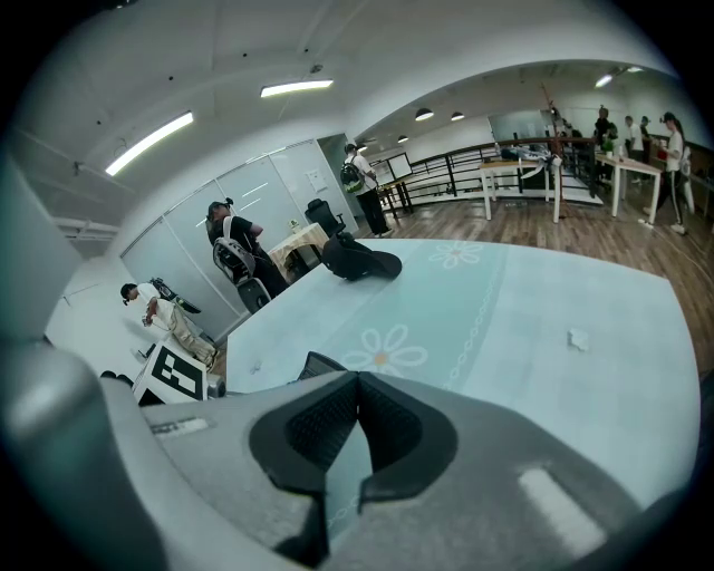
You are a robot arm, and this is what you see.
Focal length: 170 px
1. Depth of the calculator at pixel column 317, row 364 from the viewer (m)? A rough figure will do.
0.28 m, roughly.
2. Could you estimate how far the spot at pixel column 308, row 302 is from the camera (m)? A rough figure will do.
Roughly 0.55 m from the viewpoint.
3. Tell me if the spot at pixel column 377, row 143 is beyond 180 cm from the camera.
Yep.
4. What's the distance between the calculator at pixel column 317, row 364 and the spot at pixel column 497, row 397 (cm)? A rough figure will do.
The distance is about 28 cm.
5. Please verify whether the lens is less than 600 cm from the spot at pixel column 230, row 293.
Yep.
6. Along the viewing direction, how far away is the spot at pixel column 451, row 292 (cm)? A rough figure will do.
I'd estimate 34 cm.
